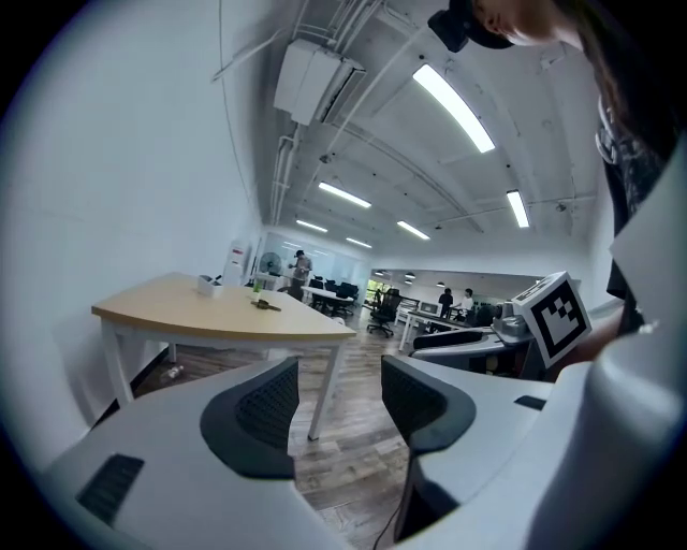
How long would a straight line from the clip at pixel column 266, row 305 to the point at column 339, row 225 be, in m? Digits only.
5.25
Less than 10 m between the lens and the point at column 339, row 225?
yep
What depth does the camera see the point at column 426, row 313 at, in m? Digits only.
2.92
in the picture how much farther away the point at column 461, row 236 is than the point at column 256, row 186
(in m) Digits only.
1.48
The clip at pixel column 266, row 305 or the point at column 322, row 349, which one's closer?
clip at pixel column 266, row 305
